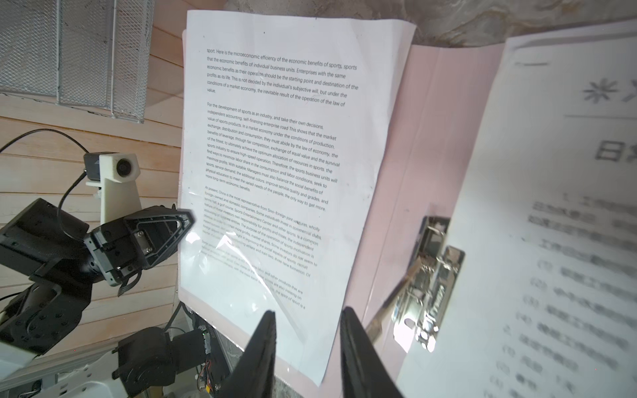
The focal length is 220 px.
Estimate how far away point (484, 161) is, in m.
0.14
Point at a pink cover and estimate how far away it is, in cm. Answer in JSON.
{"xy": [448, 78], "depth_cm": 15.3}
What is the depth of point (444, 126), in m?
0.15
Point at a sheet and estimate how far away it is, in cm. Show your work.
Position in the image: (290, 87)
Endpoints: (227, 319), (302, 17)
Span in the image = sqrt((302 - 227)^2 + (319 - 17)^2) = 311 px
Actual span: about 29.9 cm
Distance from the camera = focal length * actual span / span in the image = 220 * 29.9 / 311 = 21.2 cm
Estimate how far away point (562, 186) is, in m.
0.11
